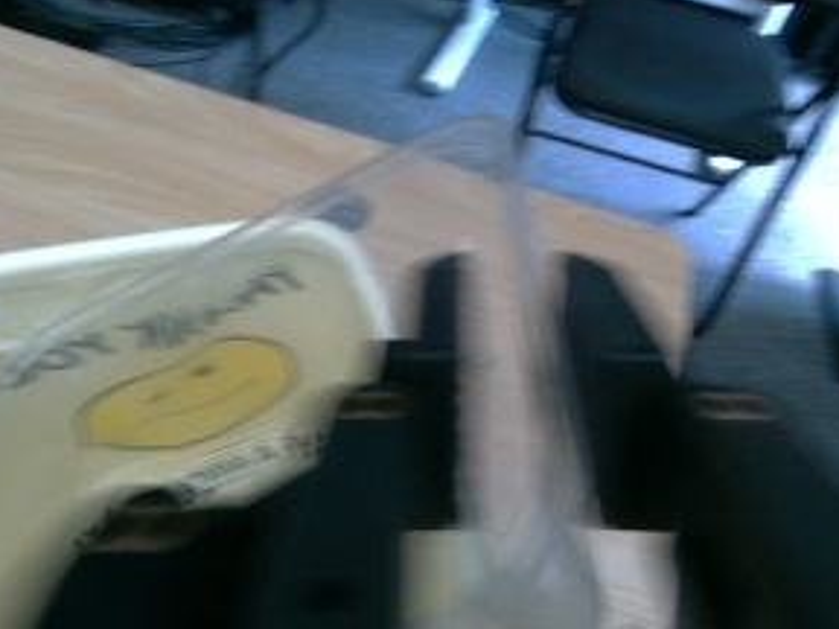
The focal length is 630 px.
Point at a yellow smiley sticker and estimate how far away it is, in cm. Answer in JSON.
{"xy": [190, 394], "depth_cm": 27.2}
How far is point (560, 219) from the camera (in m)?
0.47
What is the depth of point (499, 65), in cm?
176.7
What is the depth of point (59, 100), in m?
0.48
